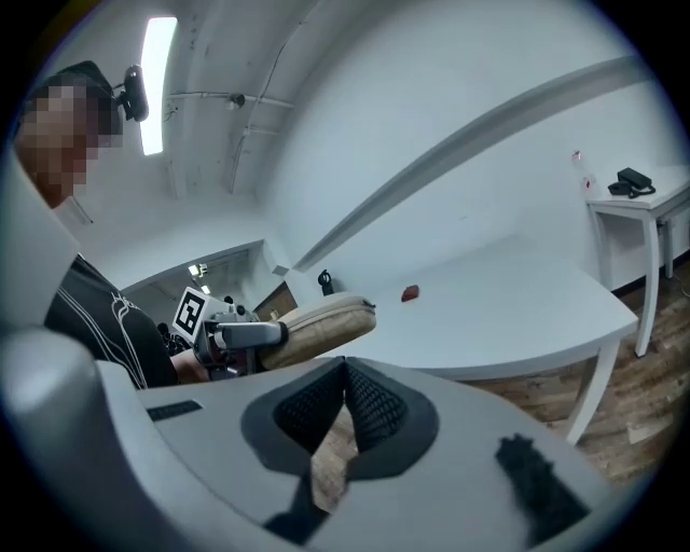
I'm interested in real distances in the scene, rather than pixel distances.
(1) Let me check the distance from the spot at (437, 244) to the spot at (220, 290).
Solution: About 5641 millimeters.
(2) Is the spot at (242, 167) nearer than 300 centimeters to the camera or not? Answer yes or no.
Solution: Yes.
